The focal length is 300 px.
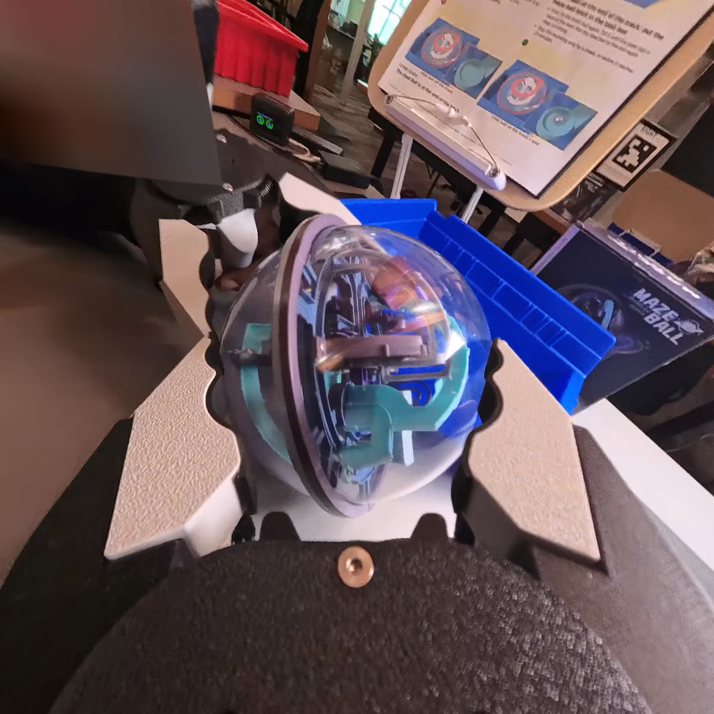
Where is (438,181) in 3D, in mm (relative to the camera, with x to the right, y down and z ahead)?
(845, -1807, 3088)

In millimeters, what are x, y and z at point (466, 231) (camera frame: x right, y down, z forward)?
(143, -163, 391)

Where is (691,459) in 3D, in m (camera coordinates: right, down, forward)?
(2.123, 0.653, 1.904)

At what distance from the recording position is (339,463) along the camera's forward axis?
0.120 metres

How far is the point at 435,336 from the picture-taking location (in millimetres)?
125

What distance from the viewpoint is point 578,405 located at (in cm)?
37.5

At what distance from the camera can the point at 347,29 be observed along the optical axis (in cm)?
460.3

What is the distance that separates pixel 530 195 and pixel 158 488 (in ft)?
1.468

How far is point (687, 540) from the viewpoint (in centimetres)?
32.0

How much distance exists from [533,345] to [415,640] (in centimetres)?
40.6

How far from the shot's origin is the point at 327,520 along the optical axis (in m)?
0.198

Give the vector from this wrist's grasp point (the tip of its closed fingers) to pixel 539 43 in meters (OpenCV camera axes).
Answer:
(0.208, -0.344, 0.189)

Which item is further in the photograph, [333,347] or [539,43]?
[539,43]

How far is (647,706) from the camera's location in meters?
0.038

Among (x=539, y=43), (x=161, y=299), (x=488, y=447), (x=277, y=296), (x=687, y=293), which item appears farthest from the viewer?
(x=539, y=43)

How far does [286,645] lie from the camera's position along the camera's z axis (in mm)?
41

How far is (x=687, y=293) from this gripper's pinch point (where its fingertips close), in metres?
0.387

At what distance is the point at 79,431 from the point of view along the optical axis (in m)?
0.178

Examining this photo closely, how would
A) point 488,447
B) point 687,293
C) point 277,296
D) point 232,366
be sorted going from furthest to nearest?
point 687,293, point 232,366, point 277,296, point 488,447

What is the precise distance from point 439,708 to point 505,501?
3.6cm

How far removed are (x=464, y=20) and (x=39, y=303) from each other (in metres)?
0.553

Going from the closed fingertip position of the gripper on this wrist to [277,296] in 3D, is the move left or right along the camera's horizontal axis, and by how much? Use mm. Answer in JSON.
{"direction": "left", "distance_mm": 29}

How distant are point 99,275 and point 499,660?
1.104ft

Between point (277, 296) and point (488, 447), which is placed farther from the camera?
point (277, 296)

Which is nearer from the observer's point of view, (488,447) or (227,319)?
(488,447)

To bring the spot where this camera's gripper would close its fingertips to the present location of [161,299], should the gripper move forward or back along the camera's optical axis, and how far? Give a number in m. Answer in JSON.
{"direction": "forward", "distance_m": 0.108}

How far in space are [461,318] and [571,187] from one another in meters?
0.340
